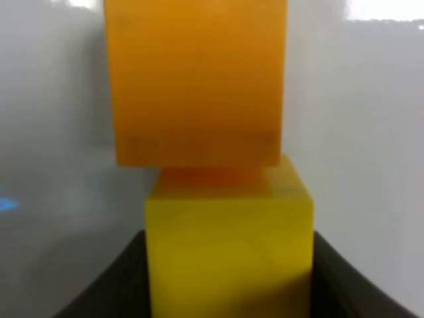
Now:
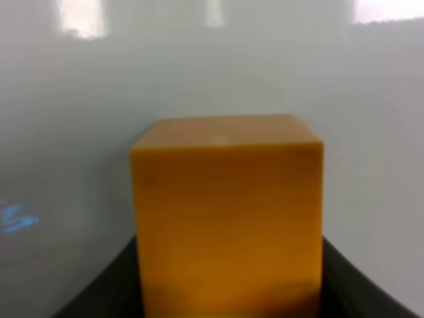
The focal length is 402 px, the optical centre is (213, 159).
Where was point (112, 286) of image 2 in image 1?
on the gripper
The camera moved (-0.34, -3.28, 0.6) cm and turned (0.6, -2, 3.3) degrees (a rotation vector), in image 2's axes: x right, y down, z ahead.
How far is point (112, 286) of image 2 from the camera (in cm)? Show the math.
Match in image 1: it moves with the camera, so can't triangulate
Estimated depth ~ 11.0 cm
